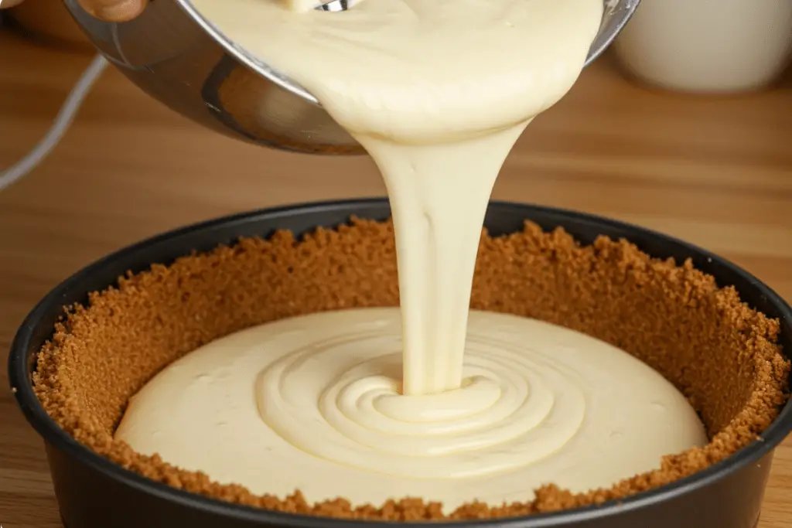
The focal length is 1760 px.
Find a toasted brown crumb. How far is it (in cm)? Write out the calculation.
Location: (366, 275)
Opposite edges: (50, 342), (776, 342)
Span in pixels = 776 - 50 = 726 px
Real span ~ 22.8 cm
Depth = focal length * real span / span in pixels = 1760 * 22.8 / 726 = 55.3 cm
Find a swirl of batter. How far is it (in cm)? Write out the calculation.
Location: (397, 437)
Opposite edges: (128, 410), (694, 414)
Span in pixels = sqrt((694 - 128)**2 + (414 - 410)**2) = 566 px
Real span ~ 16.3 cm
Depth = focal length * real span / span in pixels = 1760 * 16.3 / 566 = 50.7 cm
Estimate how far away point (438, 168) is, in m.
0.487
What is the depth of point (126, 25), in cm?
45.3
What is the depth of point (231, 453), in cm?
48.9
